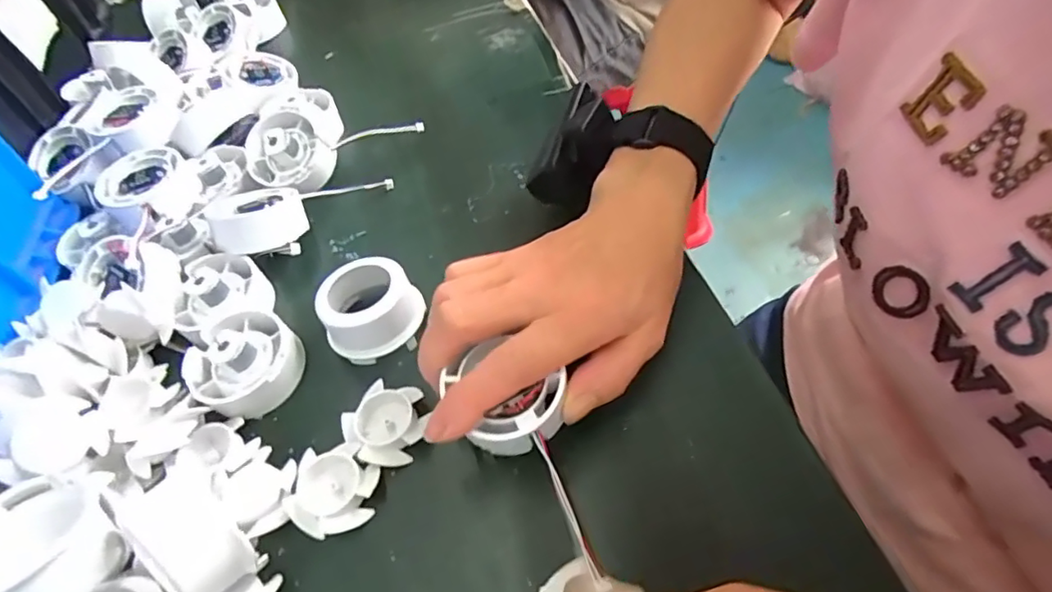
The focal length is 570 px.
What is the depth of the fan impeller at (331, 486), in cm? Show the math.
Edges: (284, 511), (375, 511)
Physical size ≈ 4.1 cm
Size in the image = 375 − 284 = 91 px
Distance = focal length × physical size ÷ size in the image = 570 × 4.1 ÷ 91 = 25.7 cm
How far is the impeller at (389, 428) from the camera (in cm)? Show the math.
Edges: (380, 378), (381, 467)
Physical size ≈ 4.3 cm
Size in the image = √((381 − 380)² + (467 − 378)²) = 89 px
Distance = focal length × physical size ÷ size in the image = 570 × 4.3 ÷ 89 = 27.5 cm
